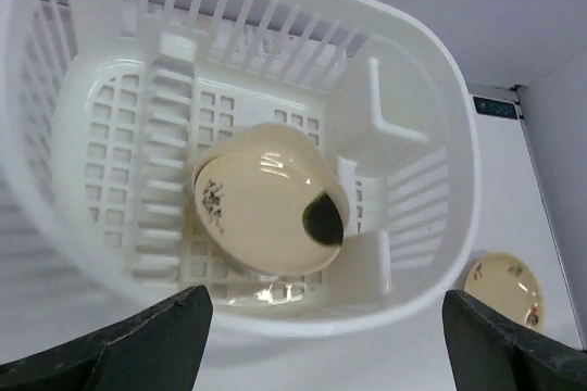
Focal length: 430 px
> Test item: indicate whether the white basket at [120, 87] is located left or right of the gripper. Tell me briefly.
Should be left.
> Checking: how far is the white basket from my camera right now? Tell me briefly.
Looks like 43.6 centimetres.
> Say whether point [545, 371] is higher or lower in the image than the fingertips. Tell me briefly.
Point [545, 371] is lower in the image.
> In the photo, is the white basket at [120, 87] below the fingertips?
No.
